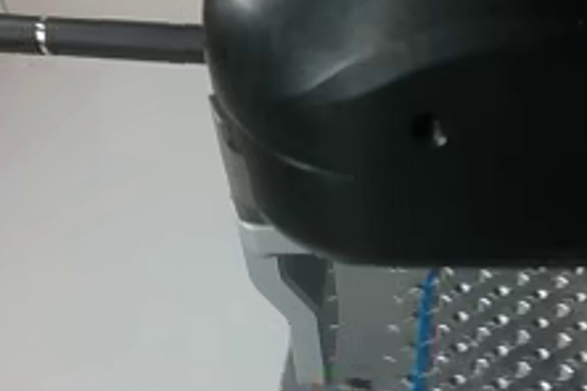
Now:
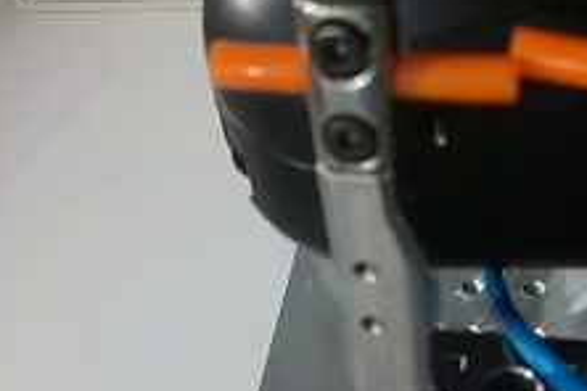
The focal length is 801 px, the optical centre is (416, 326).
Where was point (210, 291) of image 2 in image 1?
[229, 372]
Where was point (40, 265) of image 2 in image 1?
[104, 346]
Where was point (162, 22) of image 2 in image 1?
[185, 140]
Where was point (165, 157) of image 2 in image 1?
[192, 260]
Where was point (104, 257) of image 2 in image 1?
[151, 342]
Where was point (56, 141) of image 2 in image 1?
[108, 243]
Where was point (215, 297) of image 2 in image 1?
[233, 376]
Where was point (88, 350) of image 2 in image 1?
out of view
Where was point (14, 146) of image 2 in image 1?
[76, 246]
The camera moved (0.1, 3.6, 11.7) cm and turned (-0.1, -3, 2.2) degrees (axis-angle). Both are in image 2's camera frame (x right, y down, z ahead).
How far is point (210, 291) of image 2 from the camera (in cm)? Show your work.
Match in image 1: (229, 372)
Lens distortion: small
With the camera's turn undone = (229, 372) rotated by (0.1, 3, -2.2) degrees = (275, 376)
Disparity in y = 376 - 291 = 85 px
Pixels from centre = 376 - 326 = 50 px
Depth = (focal length · move down - pixels from centre · move ahead) / disparity = (801 · 3.6 - 50 · 11.7) / 85 = (2883.6 - 585) / 85 = 2298.6 / 85 = 27.0 cm
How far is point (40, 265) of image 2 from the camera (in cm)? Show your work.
Match in image 1: (104, 346)
Lens distortion: small
With the camera's turn undone = (104, 346) rotated by (0.1, 3, -2.2) degrees = (152, 355)
Disparity in x = 152 - 40 = 112 px
Pixels from centre = 152 - 416 = -264 px
Depth = (focal length · move right - pixels from centre · move ahead) / disparity = (801 · 0.1 - (-264) · 11.7) / 112 = (80.1 - (-3088.8)) / 112 = 3168.9 / 112 = 28.3 cm
